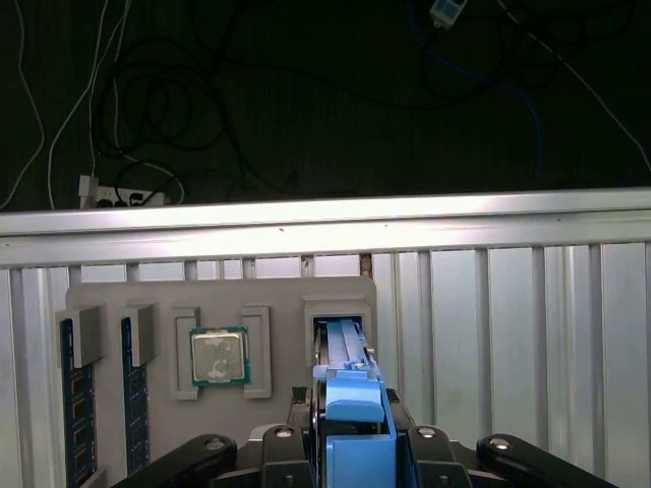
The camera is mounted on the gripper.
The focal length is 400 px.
[INFO] depth to pixel (598, 339): 28 centimetres.
[INFO] 3D distance between pixel (244, 136) and pixel (359, 367): 104 centimetres.
[INFO] viewer distance to pixel (244, 136): 110 centimetres.
[INFO] pixel (150, 61) distance from viewpoint: 110 centimetres.
[INFO] depth to pixel (359, 367): 15 centimetres.
[INFO] camera depth of pixel (563, 141): 111 centimetres.
[INFO] pixel (204, 39) depth: 109 centimetres.
